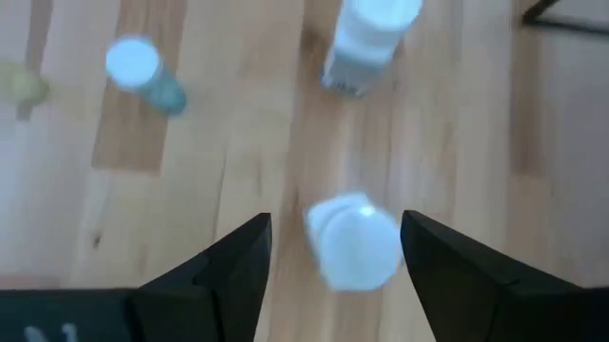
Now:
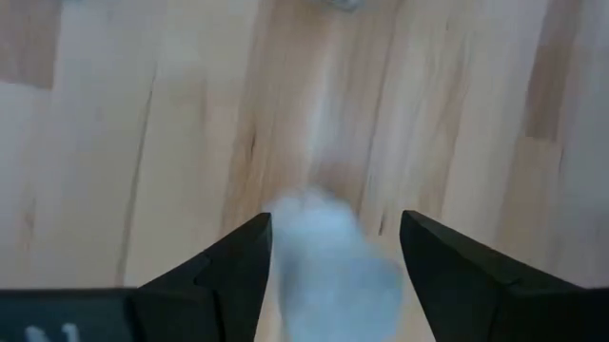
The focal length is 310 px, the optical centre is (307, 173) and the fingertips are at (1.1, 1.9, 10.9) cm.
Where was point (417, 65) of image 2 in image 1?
[414, 128]
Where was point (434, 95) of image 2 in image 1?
[431, 148]
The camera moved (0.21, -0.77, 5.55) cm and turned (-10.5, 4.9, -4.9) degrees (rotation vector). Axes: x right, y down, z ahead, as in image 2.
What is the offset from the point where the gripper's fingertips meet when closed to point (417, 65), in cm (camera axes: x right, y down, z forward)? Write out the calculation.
Same point in image 1: (414, 128)
Lens distortion: small
Without the rotation = (414, 128) rotated by (10.5, -4.9, 4.9) degrees = (395, 78)
Parallax in x = 395 - 417 = -22 px
Pixels from centre = 395 - 307 = 88 px
Depth = (focal length * move right - pixels from centre * move ahead) / parallax = (310 * 0.21 - 88 * 5.55) / (-22) = (65.1 - 488.4) / (-22) = -423.3 / (-22) = 19.2 cm
Right of the camera = (x - centre x) * depth / focal length = (417 - 307) * 19.2 / 310 = 6.8 cm
Down from the camera = (y - centre y) * depth / focal length = (65 - 173) * 19.2 / 310 = -6.7 cm
From the fingertips = (right, down, depth) - fingertips = (6.8, -6.7, 19.2) - (1.1, 1.9, 10.9) = (5.7, -8.6, 8.3) cm
Is that point where the fingertips would close? no
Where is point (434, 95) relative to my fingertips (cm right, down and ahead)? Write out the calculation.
Same point in image 1: (431, 148)
Lens distortion: small
Without the rotation = (431, 148) rotated by (10.5, -4.9, 4.9) degrees = (408, 101)
Parallax in x = 408 - 434 = -26 px
Pixels from centre = 408 - 307 = 101 px
Depth = (focal length * move right - pixels from centre * move ahead) / parallax = (310 * 0.21 - 101 * 5.55) / (-26) = (65.1 - 560.55) / (-26) = -495.45 / (-26) = 19.1 cm
Right of the camera = (x - centre x) * depth / focal length = (434 - 307) * 19.1 / 310 = 7.8 cm
Down from the camera = (y - centre y) * depth / focal length = (95 - 173) * 19.1 / 310 = -4.8 cm
From the fingertips = (right, down, depth) - fingertips = (7.8, -4.8, 19.1) - (1.1, 1.9, 10.9) = (6.7, -6.7, 8.2) cm
Is that point where the fingertips would close? no
